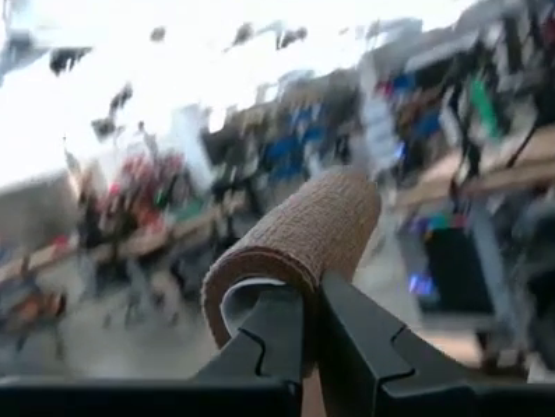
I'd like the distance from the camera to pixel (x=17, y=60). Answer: About 3.5 metres
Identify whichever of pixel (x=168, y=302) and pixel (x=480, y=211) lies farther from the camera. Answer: Pixel (x=168, y=302)
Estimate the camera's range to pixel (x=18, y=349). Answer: About 3.8 metres
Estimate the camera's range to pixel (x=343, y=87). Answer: About 3.9 metres
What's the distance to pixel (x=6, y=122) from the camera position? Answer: About 3.7 metres
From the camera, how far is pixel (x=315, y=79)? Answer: About 4.0 metres
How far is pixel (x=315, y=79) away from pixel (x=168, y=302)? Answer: About 2.4 metres
